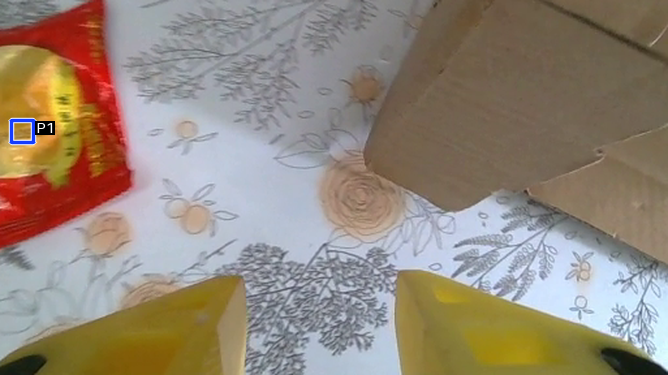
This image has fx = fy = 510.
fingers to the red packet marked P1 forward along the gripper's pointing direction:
0.12 meters.
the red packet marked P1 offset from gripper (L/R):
Left 0.13 meters.
